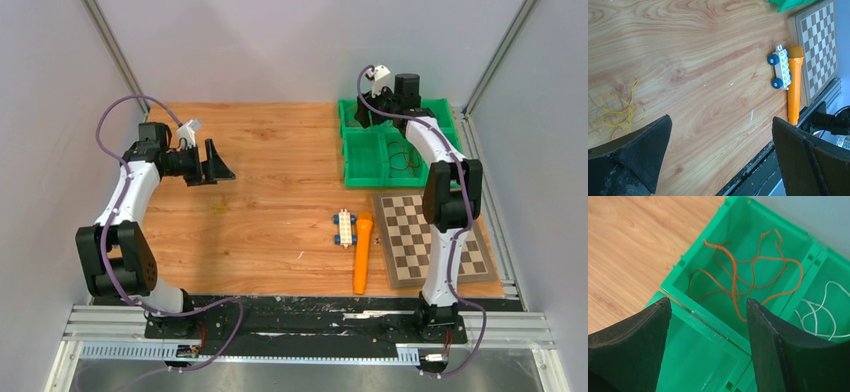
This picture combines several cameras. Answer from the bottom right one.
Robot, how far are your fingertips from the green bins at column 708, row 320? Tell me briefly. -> 0.06 m away.
